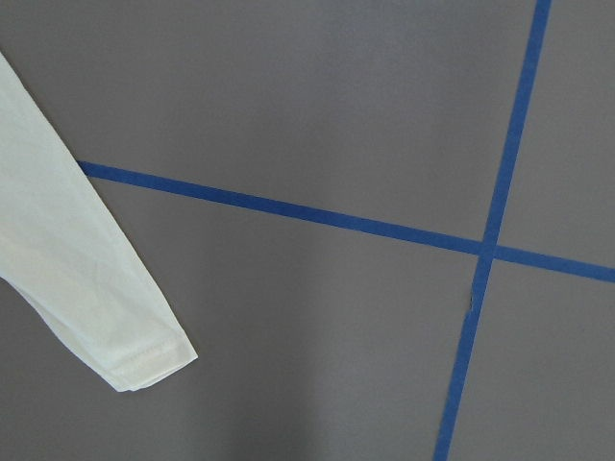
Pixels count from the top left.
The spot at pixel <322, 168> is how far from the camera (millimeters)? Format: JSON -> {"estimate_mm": 319}
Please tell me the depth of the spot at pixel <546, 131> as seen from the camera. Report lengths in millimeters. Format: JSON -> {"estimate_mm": 307}
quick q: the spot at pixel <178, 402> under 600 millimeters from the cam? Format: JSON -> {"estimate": true}
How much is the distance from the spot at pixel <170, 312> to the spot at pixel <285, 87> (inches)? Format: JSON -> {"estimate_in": 7.3}
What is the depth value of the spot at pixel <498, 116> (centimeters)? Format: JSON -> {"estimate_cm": 30.9}
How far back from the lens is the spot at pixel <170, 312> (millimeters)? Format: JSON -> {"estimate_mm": 330}
